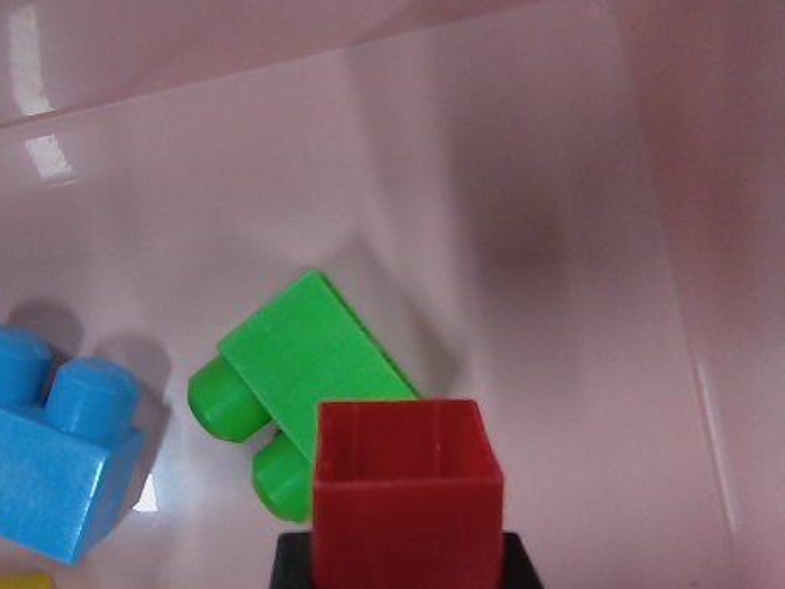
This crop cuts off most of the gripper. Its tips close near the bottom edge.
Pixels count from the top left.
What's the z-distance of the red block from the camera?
5.2 in.
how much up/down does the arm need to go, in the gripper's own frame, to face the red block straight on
0.8 in up.
